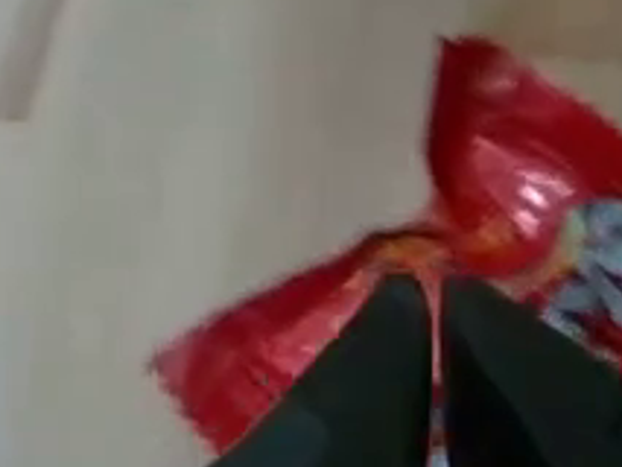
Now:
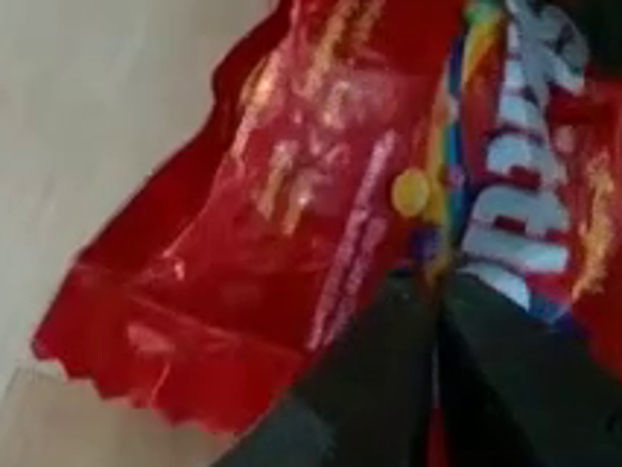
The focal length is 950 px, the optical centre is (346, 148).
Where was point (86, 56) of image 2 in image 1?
[144, 294]
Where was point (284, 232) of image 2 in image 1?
hidden
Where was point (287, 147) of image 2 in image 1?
hidden
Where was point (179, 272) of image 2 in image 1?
out of view
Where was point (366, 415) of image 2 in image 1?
on the gripper
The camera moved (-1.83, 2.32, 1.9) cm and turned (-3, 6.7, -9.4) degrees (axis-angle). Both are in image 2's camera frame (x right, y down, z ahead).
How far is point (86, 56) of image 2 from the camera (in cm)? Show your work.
In image 1: (144, 294)
Lens distortion: small
With the camera's turn undone = (144, 294) rotated by (3, -6.7, 9.4) degrees = (8, 203)
Parallax in y = 203 − 56 = 147 px
Pixels from centre = 203 − 148 = 55 px
Depth = (focal length × move down − pixels from centre × move ahead) / parallax = (950 × 2.32 − 55 × 1.9) / 147 = (2204 − 104.5) / 147 = 2099.5 / 147 = 14.3 cm
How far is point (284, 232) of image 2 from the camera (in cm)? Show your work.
In image 1: hidden, so can't triangulate
Depth by eye ≈ 11.3 cm
